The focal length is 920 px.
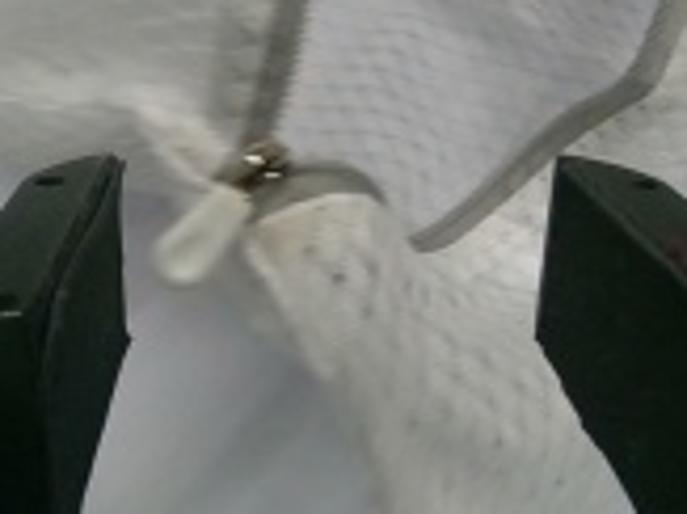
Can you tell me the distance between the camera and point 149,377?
0.665 ft

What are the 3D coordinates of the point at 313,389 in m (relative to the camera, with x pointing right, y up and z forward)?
(-0.007, -0.029, 0.206)

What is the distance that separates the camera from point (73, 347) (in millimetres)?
79

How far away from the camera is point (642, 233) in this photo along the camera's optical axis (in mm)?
86

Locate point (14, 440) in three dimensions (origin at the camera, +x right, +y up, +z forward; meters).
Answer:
(-0.026, -0.015, 0.072)

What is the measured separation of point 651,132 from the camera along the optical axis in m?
0.213

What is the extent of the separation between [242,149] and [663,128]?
11.1 centimetres

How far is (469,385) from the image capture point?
161 mm

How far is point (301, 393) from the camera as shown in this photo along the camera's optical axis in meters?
0.206

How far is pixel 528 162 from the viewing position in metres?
0.225

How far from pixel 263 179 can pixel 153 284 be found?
0.076 meters

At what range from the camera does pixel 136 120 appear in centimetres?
15.8

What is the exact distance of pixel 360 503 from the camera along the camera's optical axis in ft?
0.656

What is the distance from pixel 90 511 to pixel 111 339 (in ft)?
0.370

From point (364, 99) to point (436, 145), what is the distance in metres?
0.021

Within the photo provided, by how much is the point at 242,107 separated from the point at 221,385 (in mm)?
80

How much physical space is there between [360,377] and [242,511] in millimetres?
64

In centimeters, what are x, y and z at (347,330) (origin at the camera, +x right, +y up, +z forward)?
(0.0, -1.1, 14.8)
